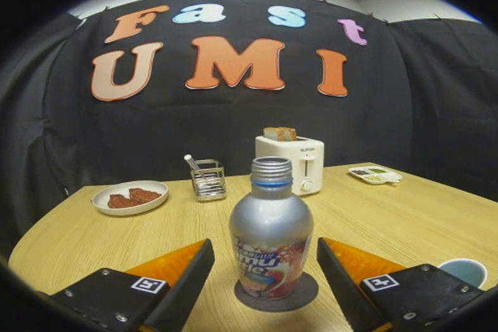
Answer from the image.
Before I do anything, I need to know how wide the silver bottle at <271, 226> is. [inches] roughly 2.5 inches
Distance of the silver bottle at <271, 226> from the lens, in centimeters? roughly 13.8 centimeters
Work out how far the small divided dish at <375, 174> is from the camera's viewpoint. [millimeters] roughly 567 millimeters
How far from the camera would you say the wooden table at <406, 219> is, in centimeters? roughly 31.2 centimeters
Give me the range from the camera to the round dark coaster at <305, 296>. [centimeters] roughly 17.6 centimeters
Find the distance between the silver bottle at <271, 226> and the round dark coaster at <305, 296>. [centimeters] roughly 12.0 centimeters
